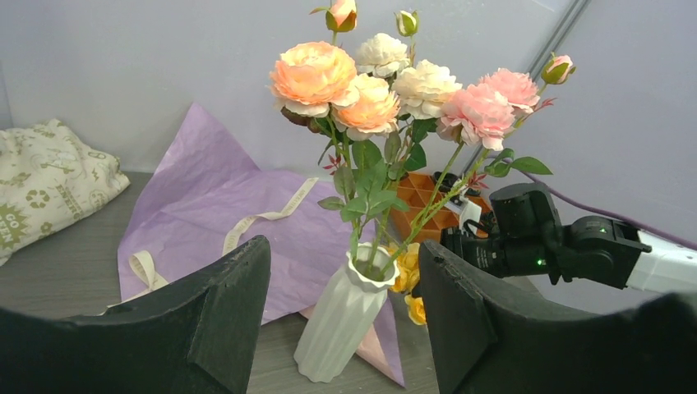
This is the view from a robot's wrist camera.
Query: How far forward must the end effector still travel before its fingertips draw level with the vase, in meters? Round it. Just the number.
Result: 0.10
Query: left or right of the gripper, the vase?
Result: right
